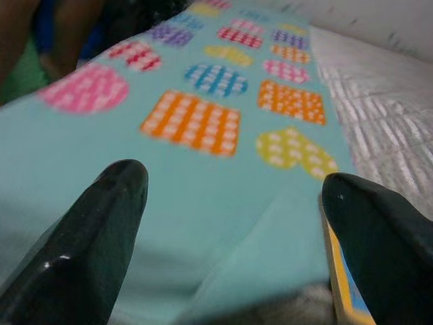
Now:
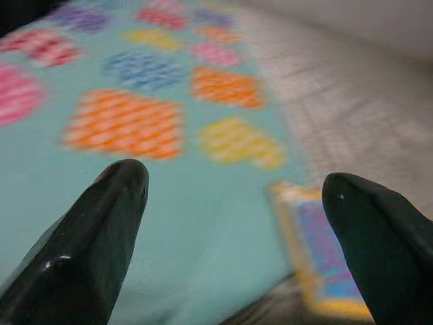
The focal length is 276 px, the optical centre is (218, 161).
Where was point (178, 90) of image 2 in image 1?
[246, 99]
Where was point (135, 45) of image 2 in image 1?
[214, 58]
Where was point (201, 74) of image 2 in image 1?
[269, 88]
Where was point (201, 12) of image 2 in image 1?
[280, 33]
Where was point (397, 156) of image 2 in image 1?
out of view
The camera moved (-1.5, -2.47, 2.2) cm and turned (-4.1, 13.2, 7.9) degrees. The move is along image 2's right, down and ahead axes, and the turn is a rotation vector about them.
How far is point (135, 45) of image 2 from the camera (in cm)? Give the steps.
In image 1: (214, 58)
Lens distortion: small
Corrected for the turn = (214, 58) rotated by (4.1, -13.2, -7.9) degrees = (131, 37)
Disparity in y = 37 − 45 = -8 px, too small to triangulate
Depth by eye ≈ 51.3 cm
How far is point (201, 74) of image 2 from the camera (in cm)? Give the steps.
In image 1: (269, 88)
Lens distortion: small
Corrected for the turn = (269, 88) rotated by (4.1, -13.2, -7.9) degrees = (193, 65)
Disparity in y = 65 − 74 = -9 px, too small to triangulate
Depth by eye ≈ 50.3 cm
